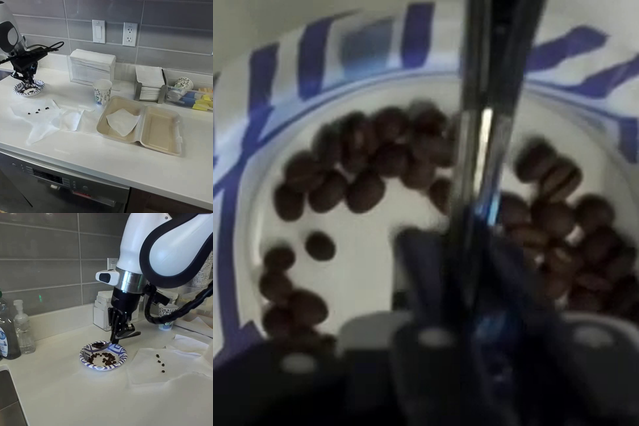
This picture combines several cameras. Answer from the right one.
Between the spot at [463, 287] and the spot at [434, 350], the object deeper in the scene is the spot at [463, 287].
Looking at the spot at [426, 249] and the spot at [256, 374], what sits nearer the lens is the spot at [256, 374].
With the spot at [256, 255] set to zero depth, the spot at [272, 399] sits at -0.137 m.
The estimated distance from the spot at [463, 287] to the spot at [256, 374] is 0.047 m.
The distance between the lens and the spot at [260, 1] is 0.217 m.
